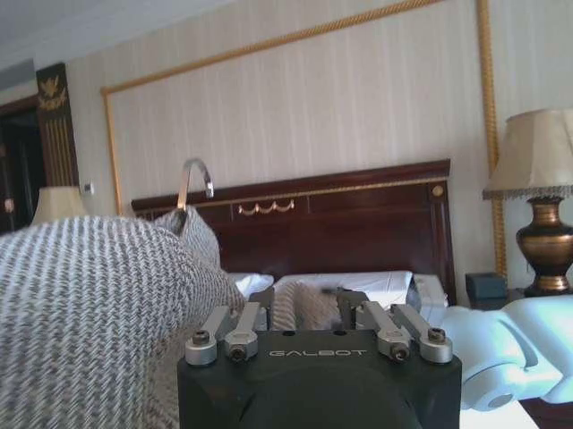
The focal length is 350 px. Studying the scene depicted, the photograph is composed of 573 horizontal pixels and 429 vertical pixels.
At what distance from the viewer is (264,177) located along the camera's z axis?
81.90 inches

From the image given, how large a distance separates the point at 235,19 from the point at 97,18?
1.096 m

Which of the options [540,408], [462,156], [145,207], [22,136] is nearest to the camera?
[540,408]

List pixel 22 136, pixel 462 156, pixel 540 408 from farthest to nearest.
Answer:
pixel 22 136 → pixel 462 156 → pixel 540 408

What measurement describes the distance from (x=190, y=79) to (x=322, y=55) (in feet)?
2.833

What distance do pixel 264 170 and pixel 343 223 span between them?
569mm

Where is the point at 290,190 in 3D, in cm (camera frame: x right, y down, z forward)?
(1.2, -15.8, 196.3)

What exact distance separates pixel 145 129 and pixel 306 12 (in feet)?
4.161

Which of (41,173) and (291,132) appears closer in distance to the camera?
(291,132)

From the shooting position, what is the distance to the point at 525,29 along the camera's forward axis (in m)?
1.565

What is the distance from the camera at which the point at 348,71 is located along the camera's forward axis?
6.122 ft

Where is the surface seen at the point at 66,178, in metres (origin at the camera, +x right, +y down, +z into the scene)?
(-1.686, -0.312, 2.661)

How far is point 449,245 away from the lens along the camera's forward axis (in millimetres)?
1707

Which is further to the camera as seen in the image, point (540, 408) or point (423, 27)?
point (423, 27)

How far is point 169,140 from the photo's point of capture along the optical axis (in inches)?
90.71

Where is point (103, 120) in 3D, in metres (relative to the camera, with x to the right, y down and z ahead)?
(-1.323, -0.710, 2.504)

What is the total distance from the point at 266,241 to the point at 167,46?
1427 millimetres

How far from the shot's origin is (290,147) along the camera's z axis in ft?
6.605

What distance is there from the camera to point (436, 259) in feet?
5.652

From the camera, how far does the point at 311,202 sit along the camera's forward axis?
1.932m

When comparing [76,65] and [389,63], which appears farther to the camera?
[76,65]

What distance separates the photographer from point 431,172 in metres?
1.695

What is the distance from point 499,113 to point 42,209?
269.6cm
